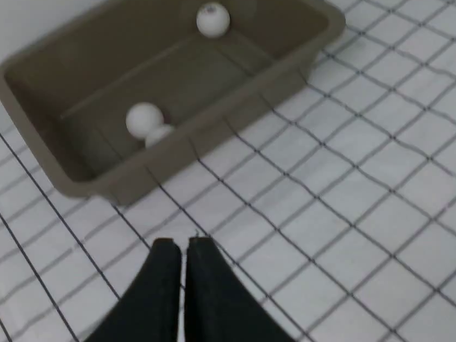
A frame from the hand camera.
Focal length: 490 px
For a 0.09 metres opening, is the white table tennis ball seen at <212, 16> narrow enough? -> Yes
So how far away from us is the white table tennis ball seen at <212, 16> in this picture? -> 0.587 metres
